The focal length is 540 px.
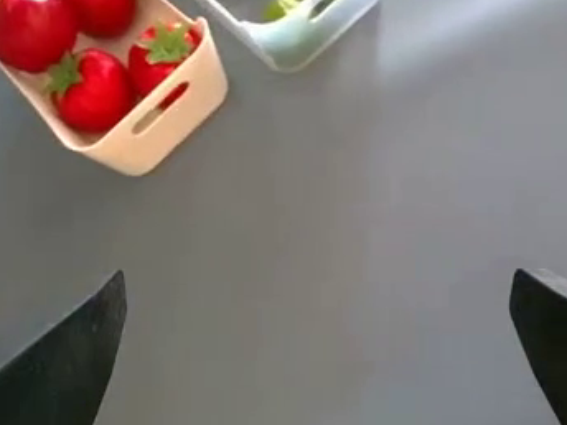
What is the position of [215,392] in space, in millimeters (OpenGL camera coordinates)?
(-51, -136, -403)

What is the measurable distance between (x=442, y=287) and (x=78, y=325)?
33.9 cm

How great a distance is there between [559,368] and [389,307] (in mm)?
306

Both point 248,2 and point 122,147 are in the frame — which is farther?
point 248,2

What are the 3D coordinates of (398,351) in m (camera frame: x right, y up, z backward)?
(0.082, -0.100, -0.383)

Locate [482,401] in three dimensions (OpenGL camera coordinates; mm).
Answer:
(135, -128, -362)

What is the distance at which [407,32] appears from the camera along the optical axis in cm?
45.7

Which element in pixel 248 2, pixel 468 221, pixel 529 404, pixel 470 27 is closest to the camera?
pixel 529 404

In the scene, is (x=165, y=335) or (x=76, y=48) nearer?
(x=165, y=335)

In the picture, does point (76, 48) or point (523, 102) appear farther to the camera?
point (76, 48)

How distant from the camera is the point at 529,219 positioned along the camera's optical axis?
38.8 centimetres

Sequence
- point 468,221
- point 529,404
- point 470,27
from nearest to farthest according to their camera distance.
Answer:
point 529,404 < point 468,221 < point 470,27

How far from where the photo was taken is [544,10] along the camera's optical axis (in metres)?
0.434

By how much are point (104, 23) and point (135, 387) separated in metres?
0.311

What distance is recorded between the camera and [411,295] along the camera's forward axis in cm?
39.1

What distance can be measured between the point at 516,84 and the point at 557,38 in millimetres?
52

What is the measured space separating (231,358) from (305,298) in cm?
7.2

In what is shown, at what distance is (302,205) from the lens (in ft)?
1.415

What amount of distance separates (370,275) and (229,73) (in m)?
0.225

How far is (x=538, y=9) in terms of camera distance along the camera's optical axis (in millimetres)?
436

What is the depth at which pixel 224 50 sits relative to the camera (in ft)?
1.626

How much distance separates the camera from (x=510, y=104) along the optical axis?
41.7cm

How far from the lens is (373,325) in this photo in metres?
0.392
